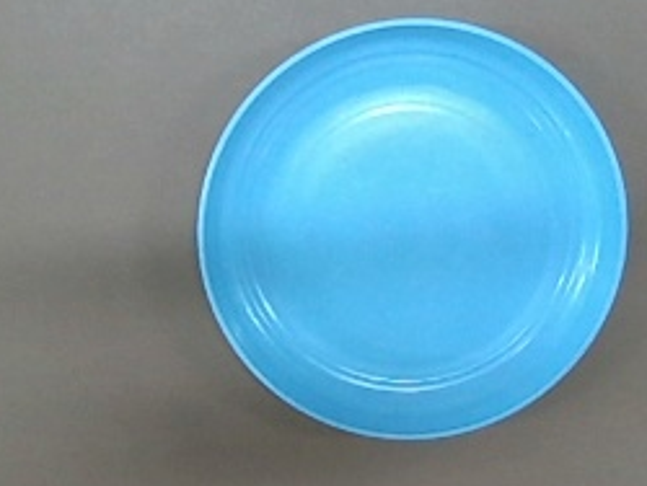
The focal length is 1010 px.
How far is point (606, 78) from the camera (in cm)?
47.0
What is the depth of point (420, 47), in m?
0.454
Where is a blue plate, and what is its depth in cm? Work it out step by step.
Position in the image: (412, 215)
Opposite edges: (197, 228), (625, 228)
Size in pixels = 625 - 197 = 428 px
True size ≈ 19.6 cm
Depth = focal length * true size / size in pixels = 1010 * 19.6 / 428 = 46.3 cm
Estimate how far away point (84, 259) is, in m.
0.483
